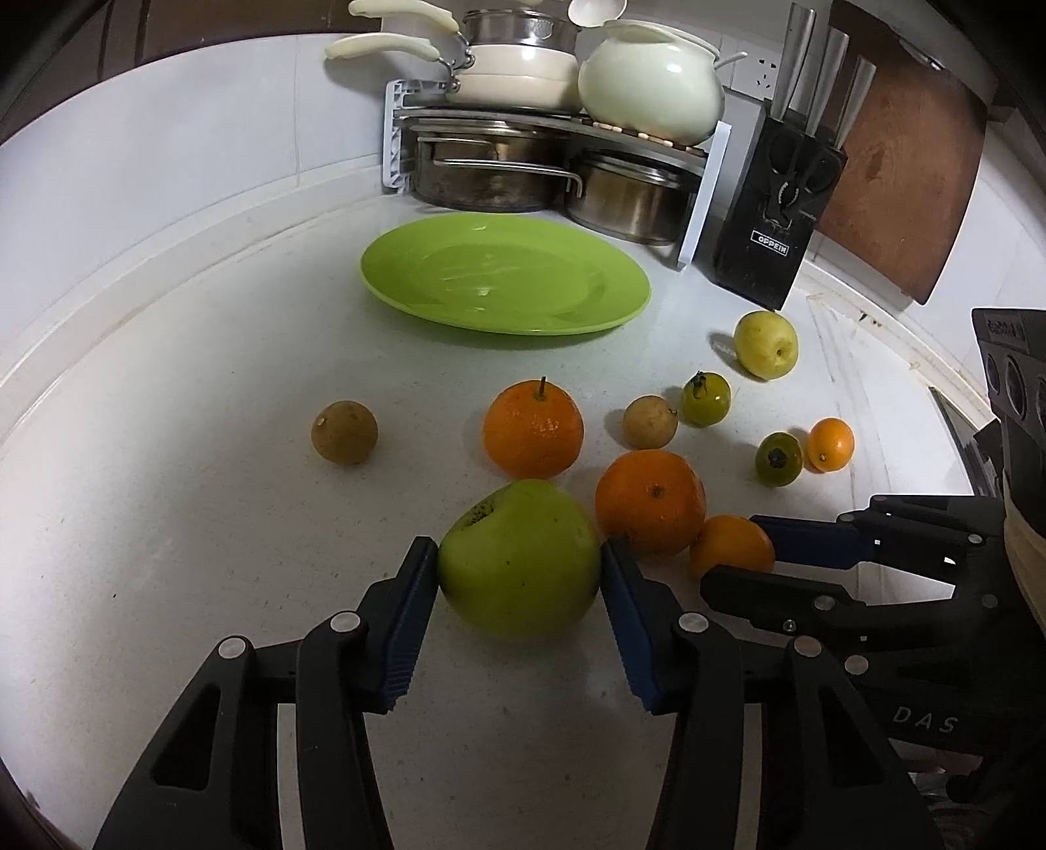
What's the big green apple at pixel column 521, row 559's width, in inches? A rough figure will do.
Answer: Around 2 inches across.
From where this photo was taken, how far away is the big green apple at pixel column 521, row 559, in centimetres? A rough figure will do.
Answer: The camera is 10 centimetres from the big green apple at pixel column 521, row 559.
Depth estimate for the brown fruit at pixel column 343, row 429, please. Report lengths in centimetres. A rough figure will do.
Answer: About 15 centimetres.
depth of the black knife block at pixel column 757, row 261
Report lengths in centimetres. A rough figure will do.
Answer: Approximately 33 centimetres.
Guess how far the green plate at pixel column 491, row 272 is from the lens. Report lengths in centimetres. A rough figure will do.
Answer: Roughly 29 centimetres from the viewpoint.
